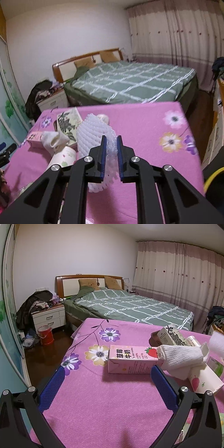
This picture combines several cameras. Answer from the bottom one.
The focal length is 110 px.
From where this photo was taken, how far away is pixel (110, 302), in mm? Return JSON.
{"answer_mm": 1627}
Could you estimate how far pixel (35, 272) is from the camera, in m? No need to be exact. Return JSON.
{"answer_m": 1.28}
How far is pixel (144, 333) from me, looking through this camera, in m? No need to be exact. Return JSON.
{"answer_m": 0.34}
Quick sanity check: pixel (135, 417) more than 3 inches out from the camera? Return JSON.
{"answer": true}
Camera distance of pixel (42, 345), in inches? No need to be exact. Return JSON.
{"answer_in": 55}
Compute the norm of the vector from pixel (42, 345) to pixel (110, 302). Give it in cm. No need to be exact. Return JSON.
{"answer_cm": 129}
